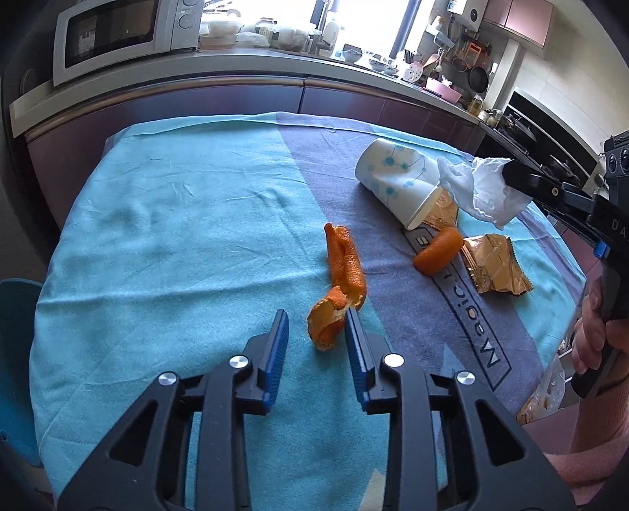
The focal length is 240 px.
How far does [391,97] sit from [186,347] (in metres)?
0.904

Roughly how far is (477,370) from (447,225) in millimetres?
153

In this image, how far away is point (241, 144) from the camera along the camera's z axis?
0.244 m

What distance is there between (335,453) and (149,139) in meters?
0.341

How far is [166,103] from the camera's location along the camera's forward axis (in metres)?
0.363

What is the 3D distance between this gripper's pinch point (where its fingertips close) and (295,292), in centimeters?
2.1

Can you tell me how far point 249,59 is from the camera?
38.9 centimetres

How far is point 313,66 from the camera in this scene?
1.580 ft

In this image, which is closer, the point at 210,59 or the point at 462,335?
the point at 462,335

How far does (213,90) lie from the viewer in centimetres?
40.4

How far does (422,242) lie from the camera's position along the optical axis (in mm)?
209

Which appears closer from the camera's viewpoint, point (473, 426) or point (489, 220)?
point (473, 426)

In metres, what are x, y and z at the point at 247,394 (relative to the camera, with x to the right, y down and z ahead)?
(-0.023, 0.045, 0.067)

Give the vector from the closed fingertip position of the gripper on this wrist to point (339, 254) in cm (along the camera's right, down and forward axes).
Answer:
(1.4, -3.5, 1.8)

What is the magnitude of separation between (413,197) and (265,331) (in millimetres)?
157

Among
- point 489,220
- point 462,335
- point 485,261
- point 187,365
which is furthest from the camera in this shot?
point 485,261

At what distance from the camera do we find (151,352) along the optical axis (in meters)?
0.094

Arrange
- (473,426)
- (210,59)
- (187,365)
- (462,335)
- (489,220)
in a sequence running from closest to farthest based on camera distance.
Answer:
(473,426)
(187,365)
(489,220)
(462,335)
(210,59)

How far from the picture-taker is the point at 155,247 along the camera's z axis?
0.442 feet

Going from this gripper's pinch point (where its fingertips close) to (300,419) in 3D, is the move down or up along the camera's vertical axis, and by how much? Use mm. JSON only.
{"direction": "down", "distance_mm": 44}

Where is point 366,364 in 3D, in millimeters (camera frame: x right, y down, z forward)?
(17, 38, 77)

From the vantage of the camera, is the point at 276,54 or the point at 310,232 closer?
the point at 310,232

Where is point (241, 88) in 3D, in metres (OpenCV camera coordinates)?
(-0.171, -0.378, 0.439)

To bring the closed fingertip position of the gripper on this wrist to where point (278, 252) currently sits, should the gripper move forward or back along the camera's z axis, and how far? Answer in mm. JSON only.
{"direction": "forward", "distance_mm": 29}

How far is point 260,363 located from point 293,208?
13.6 centimetres

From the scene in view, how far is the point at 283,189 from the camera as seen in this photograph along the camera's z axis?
20.6cm
